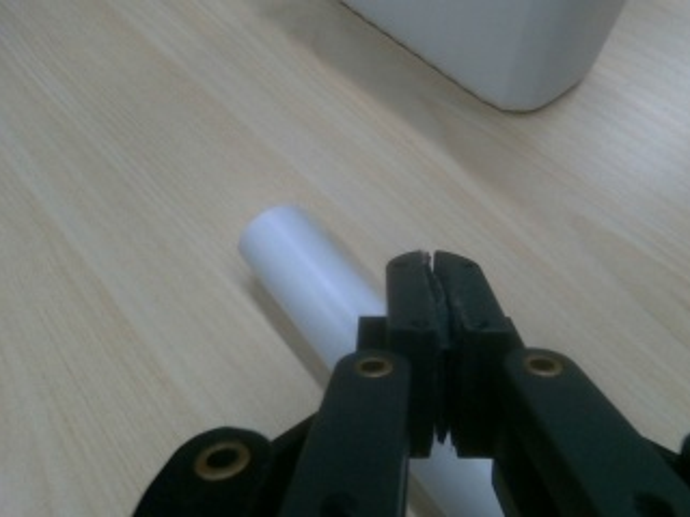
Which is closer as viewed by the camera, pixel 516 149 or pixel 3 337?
pixel 3 337

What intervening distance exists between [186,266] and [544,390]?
137 mm

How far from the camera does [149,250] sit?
17.4 cm

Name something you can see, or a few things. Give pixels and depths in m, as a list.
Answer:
- tube (300, 268): 0.144 m

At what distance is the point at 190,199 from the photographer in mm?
185

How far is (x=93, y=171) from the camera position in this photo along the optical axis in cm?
19.3

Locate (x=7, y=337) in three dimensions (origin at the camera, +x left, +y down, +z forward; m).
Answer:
(0.107, 0.025, 0.159)

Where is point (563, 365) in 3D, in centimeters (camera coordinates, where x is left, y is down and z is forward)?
(-3.3, 1.6, 6.7)

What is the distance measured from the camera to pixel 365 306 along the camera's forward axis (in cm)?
13.7

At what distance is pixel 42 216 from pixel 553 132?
0.208 meters

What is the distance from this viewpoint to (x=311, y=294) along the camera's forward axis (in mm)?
141

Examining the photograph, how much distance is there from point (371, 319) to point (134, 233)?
0.407 ft

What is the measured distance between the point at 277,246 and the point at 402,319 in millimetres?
77

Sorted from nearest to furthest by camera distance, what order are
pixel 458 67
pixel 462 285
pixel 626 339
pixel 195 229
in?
pixel 462 285 → pixel 626 339 → pixel 195 229 → pixel 458 67

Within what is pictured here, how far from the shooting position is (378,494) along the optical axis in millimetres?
48

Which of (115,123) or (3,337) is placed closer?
(3,337)

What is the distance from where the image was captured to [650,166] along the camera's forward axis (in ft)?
0.623

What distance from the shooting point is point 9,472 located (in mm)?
138
